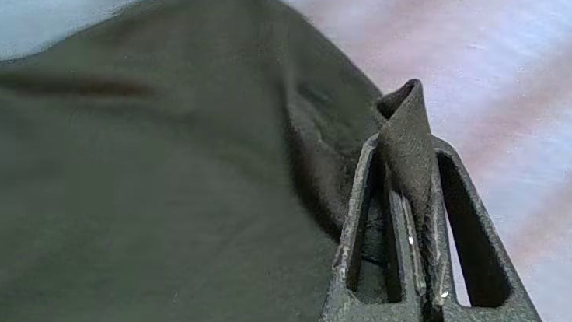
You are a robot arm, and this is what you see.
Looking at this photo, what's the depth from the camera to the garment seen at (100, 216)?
Roughly 21 cm.

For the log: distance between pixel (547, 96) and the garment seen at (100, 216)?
19 cm

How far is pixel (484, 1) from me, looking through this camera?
Estimated at 21 cm.

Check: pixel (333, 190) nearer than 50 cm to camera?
Yes.

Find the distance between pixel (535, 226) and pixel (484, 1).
That's roughly 10 cm.

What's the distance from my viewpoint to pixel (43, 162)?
I'd estimate 21 cm.

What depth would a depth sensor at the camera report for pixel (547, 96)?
It's roughly 21 cm from the lens.

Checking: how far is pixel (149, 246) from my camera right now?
I'd estimate 21 cm.

